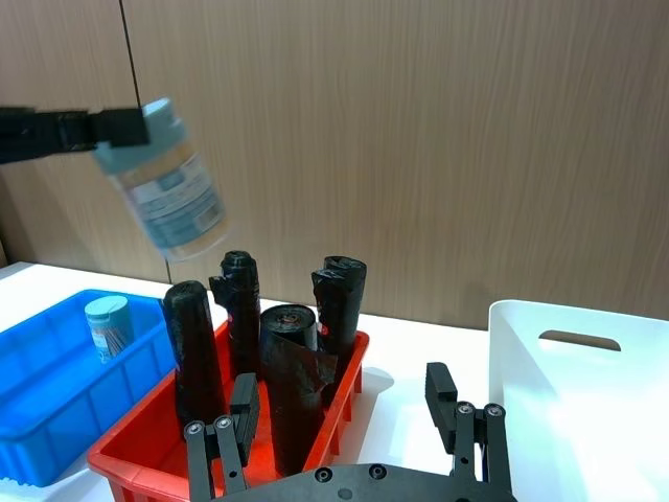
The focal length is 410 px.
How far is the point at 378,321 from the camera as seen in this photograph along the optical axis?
644 millimetres

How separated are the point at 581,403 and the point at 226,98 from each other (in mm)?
605

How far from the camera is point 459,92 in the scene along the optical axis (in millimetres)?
507

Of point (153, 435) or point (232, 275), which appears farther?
point (232, 275)

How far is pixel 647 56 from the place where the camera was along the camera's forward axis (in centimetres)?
43.8

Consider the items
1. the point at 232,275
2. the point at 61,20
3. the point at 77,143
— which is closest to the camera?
the point at 77,143

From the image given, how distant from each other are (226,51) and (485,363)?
55.8cm

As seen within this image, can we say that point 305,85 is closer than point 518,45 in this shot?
No

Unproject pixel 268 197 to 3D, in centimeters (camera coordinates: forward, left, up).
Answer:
(63.9, 10.1, 8.4)

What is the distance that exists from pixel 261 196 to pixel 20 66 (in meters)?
0.479

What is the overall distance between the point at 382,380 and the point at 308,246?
238 mm

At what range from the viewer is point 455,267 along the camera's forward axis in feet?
1.930

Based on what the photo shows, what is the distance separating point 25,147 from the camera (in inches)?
6.76

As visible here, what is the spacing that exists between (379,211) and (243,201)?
221mm

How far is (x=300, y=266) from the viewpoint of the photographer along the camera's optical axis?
66.6 centimetres

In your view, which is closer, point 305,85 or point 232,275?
point 232,275

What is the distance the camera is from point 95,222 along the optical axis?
764 millimetres

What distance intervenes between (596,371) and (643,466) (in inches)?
3.67

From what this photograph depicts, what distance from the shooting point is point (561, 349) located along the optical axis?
0.449 m

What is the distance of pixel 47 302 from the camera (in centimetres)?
70.8

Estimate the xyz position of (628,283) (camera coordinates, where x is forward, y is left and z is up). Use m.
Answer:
(0.523, -0.380, -0.042)

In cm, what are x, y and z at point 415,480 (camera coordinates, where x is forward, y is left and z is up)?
(10.3, -2.1, -5.8)

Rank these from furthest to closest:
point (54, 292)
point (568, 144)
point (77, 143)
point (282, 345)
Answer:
point (54, 292)
point (568, 144)
point (282, 345)
point (77, 143)
